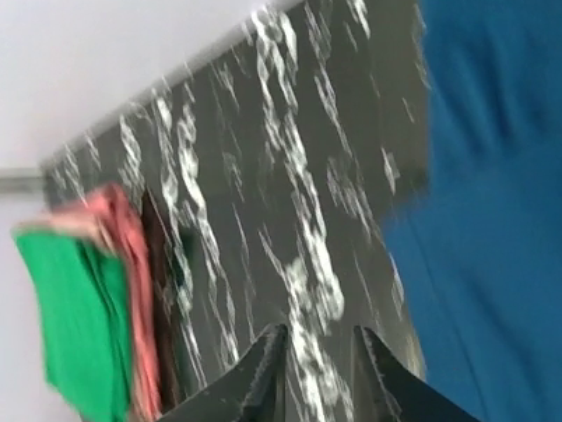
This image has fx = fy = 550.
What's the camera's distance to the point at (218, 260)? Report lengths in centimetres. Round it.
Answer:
47 centimeters.
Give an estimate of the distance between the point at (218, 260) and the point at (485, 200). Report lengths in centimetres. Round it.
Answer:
26 centimeters.
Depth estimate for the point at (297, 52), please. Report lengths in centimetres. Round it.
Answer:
39 centimeters.
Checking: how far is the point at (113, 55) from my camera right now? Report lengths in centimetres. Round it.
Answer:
47 centimeters.
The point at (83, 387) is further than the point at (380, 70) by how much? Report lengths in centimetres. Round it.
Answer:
27 centimeters.
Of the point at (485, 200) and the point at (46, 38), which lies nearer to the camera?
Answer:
The point at (485, 200).
